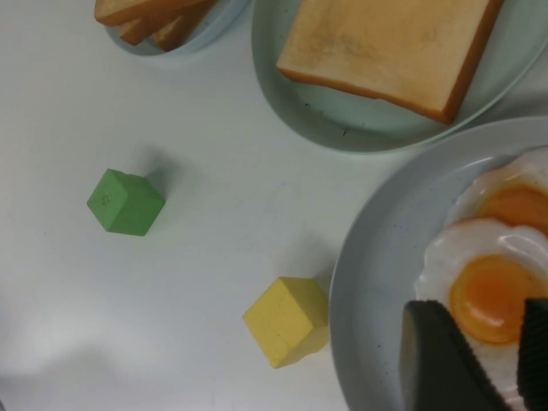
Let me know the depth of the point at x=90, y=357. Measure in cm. Its depth is about 42.0 cm.
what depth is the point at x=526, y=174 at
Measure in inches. Roughly 9.5 in.
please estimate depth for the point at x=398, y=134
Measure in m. It's about 0.289 m away.
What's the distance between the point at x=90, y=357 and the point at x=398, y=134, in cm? Roughly 30.0 cm.
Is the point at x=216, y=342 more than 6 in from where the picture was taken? Yes.
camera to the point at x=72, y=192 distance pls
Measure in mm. The camera is 467 mm from the point at x=72, y=192.
